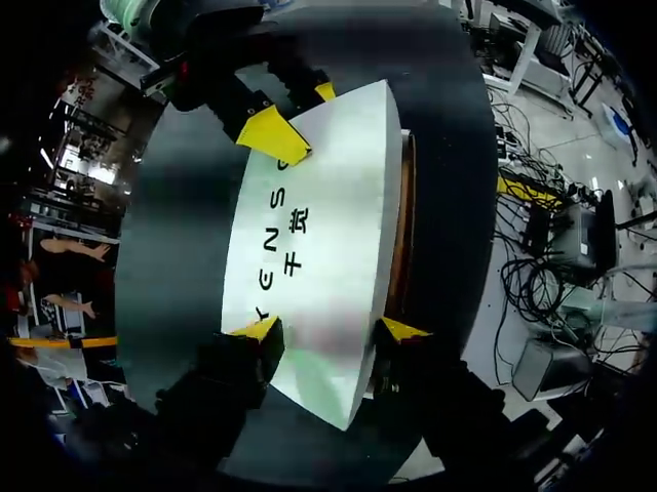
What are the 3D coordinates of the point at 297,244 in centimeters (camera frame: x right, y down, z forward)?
(-1.8, 0.2, 11.9)

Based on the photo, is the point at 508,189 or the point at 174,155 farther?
the point at 508,189

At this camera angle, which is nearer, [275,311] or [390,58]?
[275,311]

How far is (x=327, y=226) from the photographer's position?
0.107 metres

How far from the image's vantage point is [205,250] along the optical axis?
23.2 centimetres

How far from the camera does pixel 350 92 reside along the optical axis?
10.7 cm

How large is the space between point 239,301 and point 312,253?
0.084 metres

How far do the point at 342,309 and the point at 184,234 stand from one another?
26.2 cm

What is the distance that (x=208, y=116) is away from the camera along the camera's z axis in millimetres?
280

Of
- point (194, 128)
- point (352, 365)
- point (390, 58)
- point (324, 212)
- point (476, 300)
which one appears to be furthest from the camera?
point (194, 128)

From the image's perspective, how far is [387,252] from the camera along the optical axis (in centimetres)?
10.2

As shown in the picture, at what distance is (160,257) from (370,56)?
1.394ft

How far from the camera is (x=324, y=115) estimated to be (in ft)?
0.385

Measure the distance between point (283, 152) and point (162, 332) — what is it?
1.139 feet

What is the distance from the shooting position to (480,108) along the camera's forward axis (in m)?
0.159

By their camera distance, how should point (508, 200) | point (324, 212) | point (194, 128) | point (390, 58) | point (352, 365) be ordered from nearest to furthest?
1. point (352, 365)
2. point (324, 212)
3. point (390, 58)
4. point (194, 128)
5. point (508, 200)

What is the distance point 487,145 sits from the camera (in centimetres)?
15.5

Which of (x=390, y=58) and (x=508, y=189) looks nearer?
(x=390, y=58)

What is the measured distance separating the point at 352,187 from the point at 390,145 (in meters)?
0.029

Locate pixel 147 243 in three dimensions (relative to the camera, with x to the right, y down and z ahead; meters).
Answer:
(-0.331, 0.005, 0.290)

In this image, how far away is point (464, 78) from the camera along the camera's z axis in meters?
0.166

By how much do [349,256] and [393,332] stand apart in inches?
1.69

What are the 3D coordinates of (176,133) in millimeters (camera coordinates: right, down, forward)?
(-308, -214, 313)
